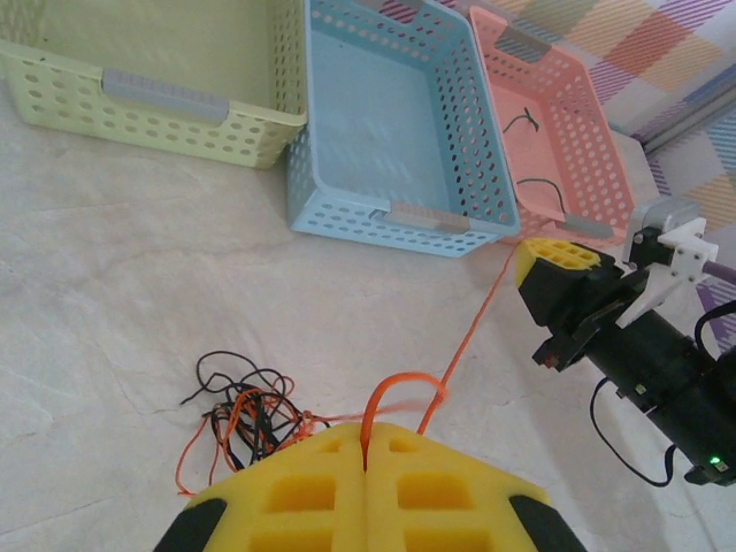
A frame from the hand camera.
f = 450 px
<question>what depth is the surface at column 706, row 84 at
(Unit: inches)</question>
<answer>29.5 inches from the camera.</answer>
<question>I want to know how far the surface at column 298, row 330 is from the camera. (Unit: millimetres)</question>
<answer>Approximately 368 millimetres.</answer>
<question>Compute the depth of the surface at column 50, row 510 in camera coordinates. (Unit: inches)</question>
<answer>Its depth is about 10.0 inches.</answer>
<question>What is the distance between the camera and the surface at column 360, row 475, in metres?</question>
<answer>0.069 metres from the camera.</answer>
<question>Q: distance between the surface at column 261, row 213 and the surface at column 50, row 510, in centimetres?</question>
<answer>My estimate is 25.2 centimetres.</answer>
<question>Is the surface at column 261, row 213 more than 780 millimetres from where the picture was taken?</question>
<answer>No.</answer>
